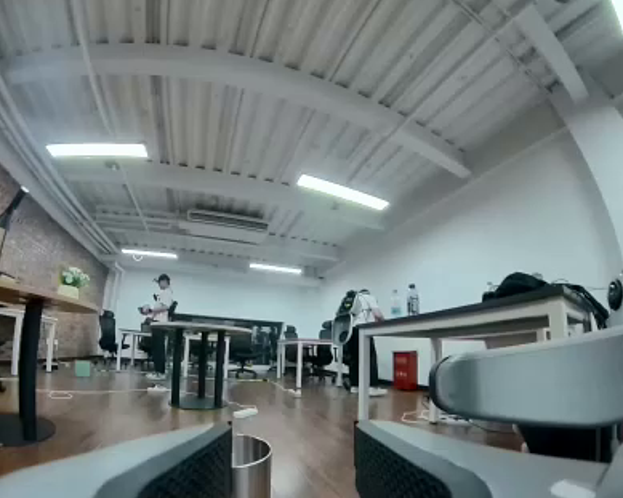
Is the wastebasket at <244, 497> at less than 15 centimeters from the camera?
no
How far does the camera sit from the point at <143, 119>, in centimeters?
238.1 centimeters from the camera.
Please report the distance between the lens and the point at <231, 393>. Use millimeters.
2423 millimeters, roughly.
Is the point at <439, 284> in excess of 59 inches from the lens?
yes
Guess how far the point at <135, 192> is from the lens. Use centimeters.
Approximately 353.0 centimeters.
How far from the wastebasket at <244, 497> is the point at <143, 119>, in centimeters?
Just about 343.2 centimeters.
